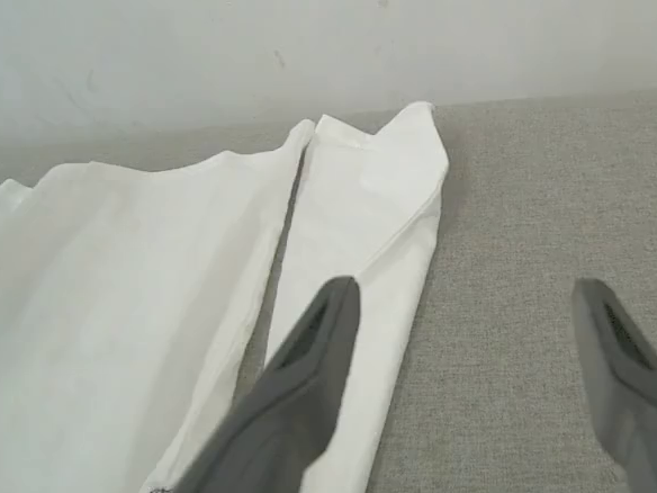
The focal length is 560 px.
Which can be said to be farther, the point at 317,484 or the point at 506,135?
the point at 506,135

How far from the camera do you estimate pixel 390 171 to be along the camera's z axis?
0.364 metres

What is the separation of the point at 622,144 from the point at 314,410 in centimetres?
34.1

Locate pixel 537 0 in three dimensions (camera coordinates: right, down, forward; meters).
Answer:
(0.193, -0.234, 0.489)

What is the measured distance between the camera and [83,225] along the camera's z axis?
1.358 feet

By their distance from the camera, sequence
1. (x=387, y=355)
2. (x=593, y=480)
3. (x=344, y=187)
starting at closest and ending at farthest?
(x=593, y=480) → (x=387, y=355) → (x=344, y=187)

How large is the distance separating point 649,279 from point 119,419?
0.267 metres

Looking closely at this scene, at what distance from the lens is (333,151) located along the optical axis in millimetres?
401

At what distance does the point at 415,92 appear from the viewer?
58.5 cm

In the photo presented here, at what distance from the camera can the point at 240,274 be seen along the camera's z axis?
1.090 ft

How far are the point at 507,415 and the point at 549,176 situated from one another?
16.8 cm

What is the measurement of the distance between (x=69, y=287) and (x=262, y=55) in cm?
32.7

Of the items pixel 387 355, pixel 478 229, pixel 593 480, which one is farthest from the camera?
pixel 478 229

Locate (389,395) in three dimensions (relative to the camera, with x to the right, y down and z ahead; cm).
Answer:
(2.8, 6.8, 25.8)

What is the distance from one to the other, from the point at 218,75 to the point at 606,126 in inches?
16.53

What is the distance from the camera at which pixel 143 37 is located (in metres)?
0.620

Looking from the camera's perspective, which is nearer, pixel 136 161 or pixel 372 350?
pixel 372 350

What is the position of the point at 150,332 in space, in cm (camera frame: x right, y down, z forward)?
(-9.1, 4.5, 32.6)

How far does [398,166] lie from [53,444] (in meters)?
0.232

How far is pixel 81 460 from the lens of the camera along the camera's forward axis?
0.286 metres

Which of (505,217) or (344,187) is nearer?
(505,217)

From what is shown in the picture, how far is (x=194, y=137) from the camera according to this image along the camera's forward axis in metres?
0.511

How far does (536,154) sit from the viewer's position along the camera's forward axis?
1.171 feet
